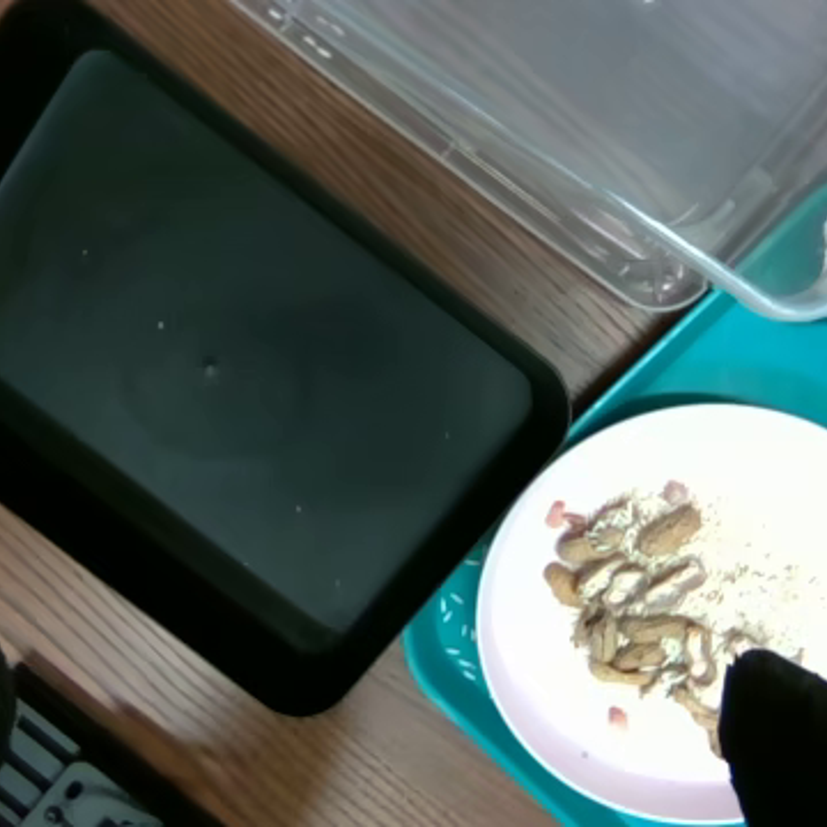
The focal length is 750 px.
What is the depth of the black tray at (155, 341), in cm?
33.4
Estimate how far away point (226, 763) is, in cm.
37.1
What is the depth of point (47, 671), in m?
0.372
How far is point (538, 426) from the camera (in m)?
0.322
